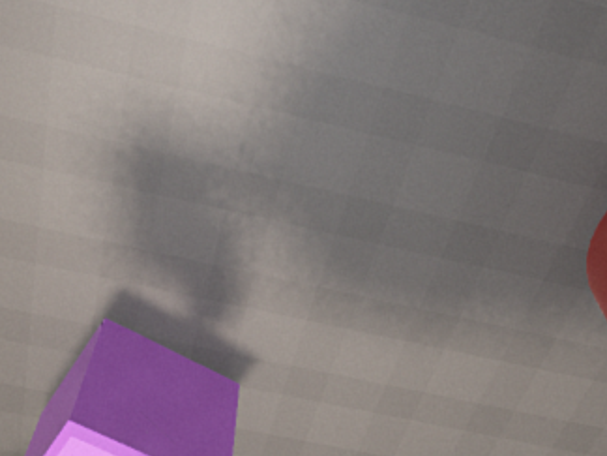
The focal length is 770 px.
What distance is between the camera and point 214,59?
0.118 metres

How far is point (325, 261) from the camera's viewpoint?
0.450 feet

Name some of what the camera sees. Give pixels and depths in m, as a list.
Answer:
- block (126, 447): 0.122 m

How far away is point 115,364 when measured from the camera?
0.134 metres

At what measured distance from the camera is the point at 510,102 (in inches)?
4.80

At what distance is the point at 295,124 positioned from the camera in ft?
0.406

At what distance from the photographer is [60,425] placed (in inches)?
4.87
